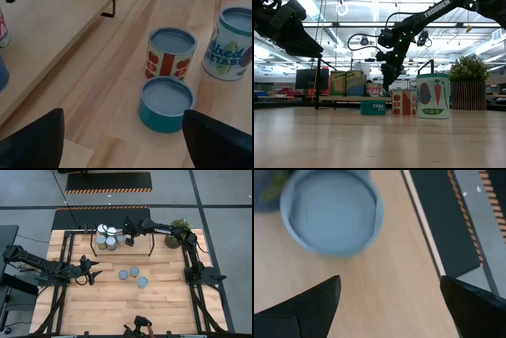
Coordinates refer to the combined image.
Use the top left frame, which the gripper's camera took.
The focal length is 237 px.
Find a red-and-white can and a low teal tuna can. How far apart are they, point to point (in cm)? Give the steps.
Red-and-white can: at (171, 53), depth: about 30.3 cm
Low teal tuna can: at (164, 102), depth: about 29.2 cm
Gap across the image: about 6.3 cm
Depth gap = 30.3 - 29.2 = 1.1 cm
Distance = sqrt(gap across the image^2 + depth gap^2) = sqrt(6.3^2 + 1.1^2) = 6.4 cm
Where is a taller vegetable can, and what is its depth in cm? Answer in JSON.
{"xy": [234, 42], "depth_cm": 31.3}
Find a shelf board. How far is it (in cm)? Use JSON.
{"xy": [54, 13], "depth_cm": 40.1}
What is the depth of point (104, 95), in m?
0.333
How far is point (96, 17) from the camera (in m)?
0.412
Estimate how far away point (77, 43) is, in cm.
41.5
